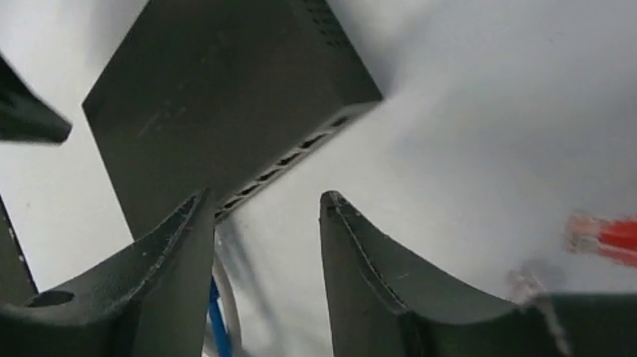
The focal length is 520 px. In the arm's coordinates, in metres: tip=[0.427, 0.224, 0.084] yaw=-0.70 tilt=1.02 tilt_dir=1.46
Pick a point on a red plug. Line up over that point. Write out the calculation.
Red plug: at (624, 241)
Going straight down, the gripper lands at: (385, 172)
Error right in the image ≈ 0.080 m
Error up in the image ≈ -0.007 m
Image right, in the arm's axes = (cos(yaw), sin(yaw)) = (cos(-0.70), sin(-0.70)) = (0.765, -0.644)
Image up, in the arm's axes = (-sin(yaw), cos(yaw)) = (0.644, 0.765)
Move = error right × image right + error up × image up = 0.080 × (0.765, -0.644) + (-0.007) × (0.644, 0.765) = (0.057, -0.057) m
New position = tip + move = (0.427, 0.224) + (0.057, -0.057) = (0.484, 0.167) m
Length of the move = √(0.057² + (-0.057)²) = 0.081 m
Lined up before moving (within 0.02 m)? 0.081 ≥ 0.02, so no
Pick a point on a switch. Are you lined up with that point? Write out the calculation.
Switch: at (225, 64)
Going straight down, the gripper lands at: (385, 172)
Error right in the image ≈ -0.062 m
Error up in the image ≈ 0.042 m
Image right, in the arm's axes = (cos(yaw), sin(yaw)) = (cos(-0.70), sin(-0.70)) = (0.765, -0.644)
Image up, in the arm's axes = (-sin(yaw), cos(yaw)) = (0.644, 0.765)
Move = error right × image right + error up × image up = -0.062 × (0.765, -0.644) + 0.042 × (0.644, 0.765) = (-0.020, 0.072) m
New position = tip + move = (0.427, 0.224) + (-0.020, 0.072) = (0.407, 0.296) m
Length of the move = √((-0.020)² + 0.072²) = 0.075 m
Lined up (within 0.02 m)? 0.075 ≥ 0.02, so no
